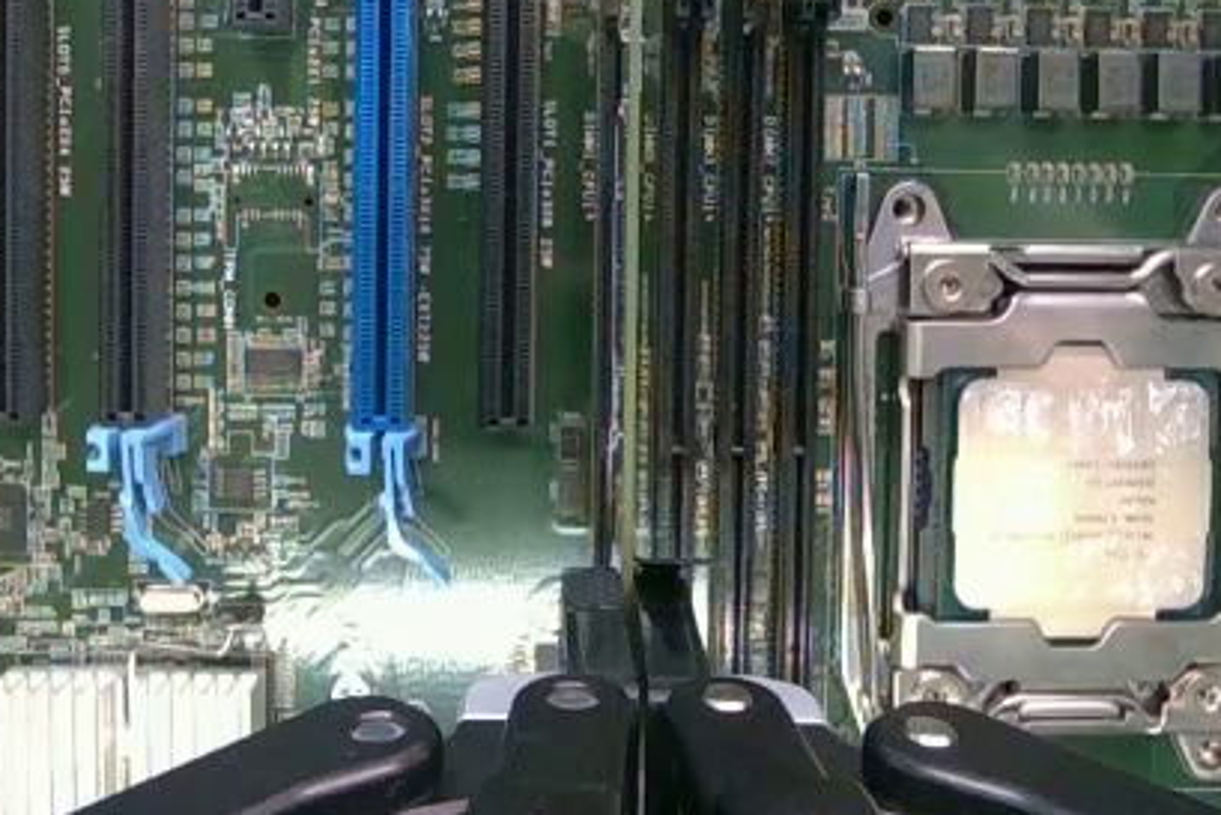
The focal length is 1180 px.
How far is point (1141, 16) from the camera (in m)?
0.201
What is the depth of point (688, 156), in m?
0.198
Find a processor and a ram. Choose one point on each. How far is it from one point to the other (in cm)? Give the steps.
Processor: pixel (1085, 503), depth ~ 19.6 cm
Ram: pixel (634, 255), depth ~ 19.6 cm
Offset across the image ~ 8.6 cm
Depth offset = 19.6 - 19.6 = 0.0 cm
Total distance = sqrt(offset across the image**2 + depth offset**2) = sqrt(8.6**2 + 0.0**2) = 8.6 cm
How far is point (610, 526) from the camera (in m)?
0.200
